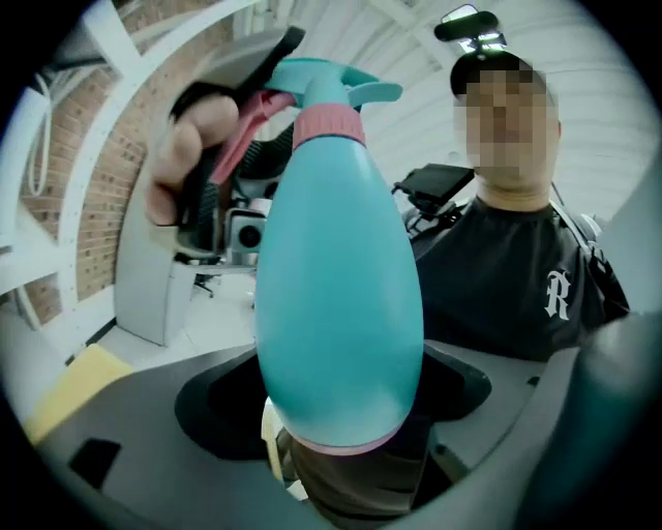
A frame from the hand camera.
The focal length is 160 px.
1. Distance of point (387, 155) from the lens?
1918 millimeters.
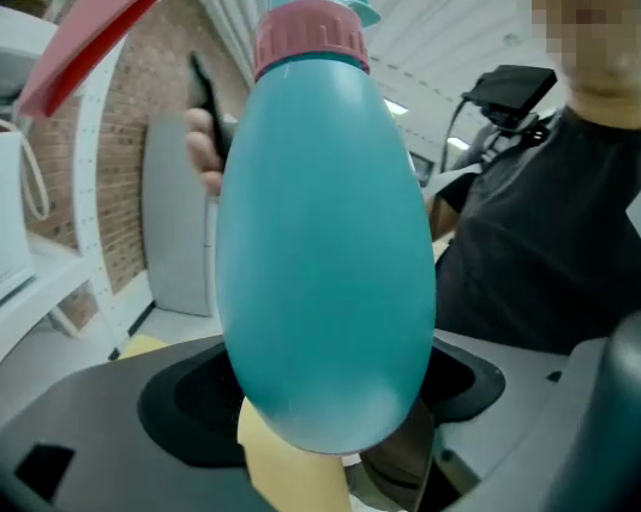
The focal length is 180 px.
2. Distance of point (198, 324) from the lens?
1325 millimeters.
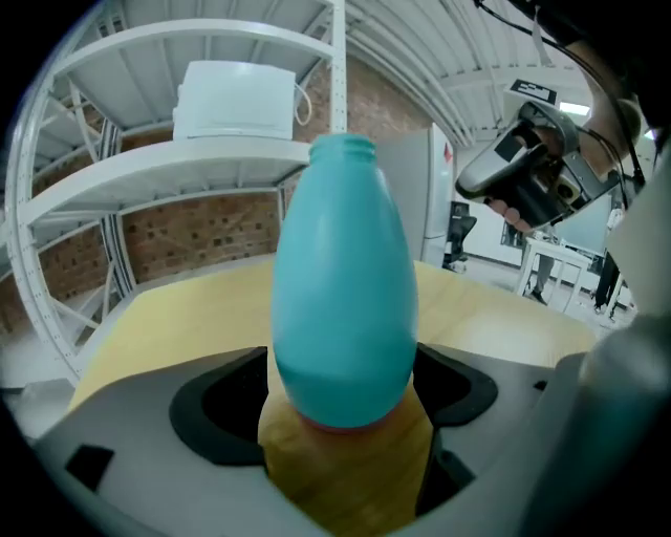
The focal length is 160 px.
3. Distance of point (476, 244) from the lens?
2979 millimeters.
